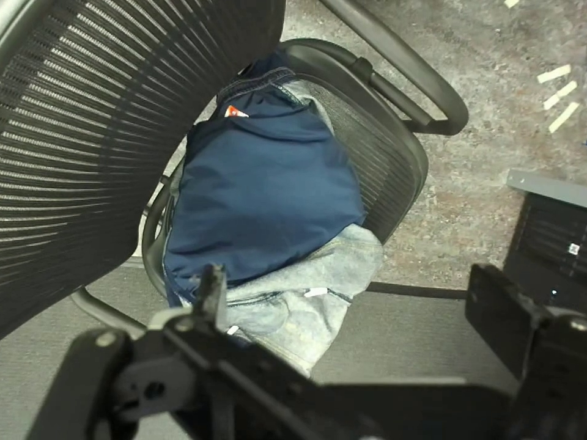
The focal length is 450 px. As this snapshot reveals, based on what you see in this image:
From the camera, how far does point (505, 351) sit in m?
0.141

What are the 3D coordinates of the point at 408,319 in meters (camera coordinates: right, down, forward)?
(0.374, 0.329, 1.509)

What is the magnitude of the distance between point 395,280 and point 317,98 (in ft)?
2.697

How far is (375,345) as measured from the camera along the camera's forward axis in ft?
4.957

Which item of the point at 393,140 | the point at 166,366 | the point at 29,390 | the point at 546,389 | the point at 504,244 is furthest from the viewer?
the point at 504,244

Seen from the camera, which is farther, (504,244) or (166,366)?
(504,244)

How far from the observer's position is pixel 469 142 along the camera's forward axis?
1395 millimetres

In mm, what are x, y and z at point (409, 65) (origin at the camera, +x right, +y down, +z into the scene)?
(154, -207, 614)

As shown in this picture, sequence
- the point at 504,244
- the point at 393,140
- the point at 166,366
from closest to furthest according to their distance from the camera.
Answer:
the point at 166,366 → the point at 393,140 → the point at 504,244

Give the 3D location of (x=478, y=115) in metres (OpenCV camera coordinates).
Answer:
(0.545, -0.309, 1.379)

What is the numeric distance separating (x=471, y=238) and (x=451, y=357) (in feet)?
1.399

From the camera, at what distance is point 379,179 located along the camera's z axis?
0.911 metres

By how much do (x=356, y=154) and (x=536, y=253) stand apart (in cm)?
85.6

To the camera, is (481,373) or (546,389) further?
(481,373)

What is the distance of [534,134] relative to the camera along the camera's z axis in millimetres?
1438

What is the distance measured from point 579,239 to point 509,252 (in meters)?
0.251

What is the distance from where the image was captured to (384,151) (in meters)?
0.872

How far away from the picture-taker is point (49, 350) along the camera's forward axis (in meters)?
1.311

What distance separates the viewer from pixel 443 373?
1.597m

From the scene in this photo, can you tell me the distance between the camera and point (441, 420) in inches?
3.45

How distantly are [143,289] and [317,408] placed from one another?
1.291 meters

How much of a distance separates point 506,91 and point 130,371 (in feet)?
4.911

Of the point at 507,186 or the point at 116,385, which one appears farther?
the point at 507,186
